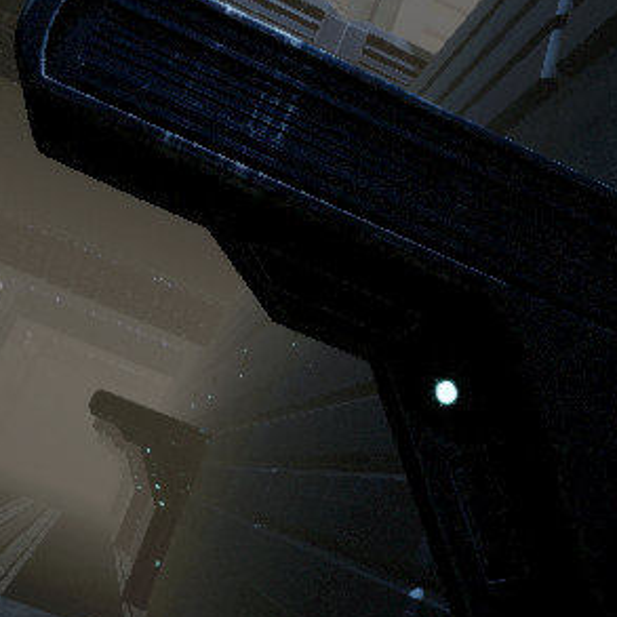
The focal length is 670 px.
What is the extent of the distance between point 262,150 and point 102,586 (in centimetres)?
1991

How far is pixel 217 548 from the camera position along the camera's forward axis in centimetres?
1306

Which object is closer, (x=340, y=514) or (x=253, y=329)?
(x=340, y=514)

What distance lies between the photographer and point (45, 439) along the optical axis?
65.4 metres

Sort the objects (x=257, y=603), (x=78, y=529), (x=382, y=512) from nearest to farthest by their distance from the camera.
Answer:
(x=382, y=512) → (x=257, y=603) → (x=78, y=529)

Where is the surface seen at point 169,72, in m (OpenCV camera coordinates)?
(-0.55, -0.93, 2.54)

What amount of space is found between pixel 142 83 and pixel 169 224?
23675 mm

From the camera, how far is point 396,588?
5.91 m

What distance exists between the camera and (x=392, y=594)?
592 cm

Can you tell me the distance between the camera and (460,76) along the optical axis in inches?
407

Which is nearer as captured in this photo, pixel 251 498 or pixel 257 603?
pixel 257 603

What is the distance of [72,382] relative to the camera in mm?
66965

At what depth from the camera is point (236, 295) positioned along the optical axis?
30731 mm

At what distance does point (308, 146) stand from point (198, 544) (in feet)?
49.7

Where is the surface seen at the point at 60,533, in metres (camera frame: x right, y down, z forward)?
(-10.13, 8.99, 27.37)

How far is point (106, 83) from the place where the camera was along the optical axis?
8.01 ft

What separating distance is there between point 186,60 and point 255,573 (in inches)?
347

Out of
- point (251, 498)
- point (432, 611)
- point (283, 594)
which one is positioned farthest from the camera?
point (251, 498)

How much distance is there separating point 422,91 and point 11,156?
59.1ft

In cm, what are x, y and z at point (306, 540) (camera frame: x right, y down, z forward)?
(-7, 302, 919)

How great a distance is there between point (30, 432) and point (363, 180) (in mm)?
69179

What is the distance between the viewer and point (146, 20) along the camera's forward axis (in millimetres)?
2564
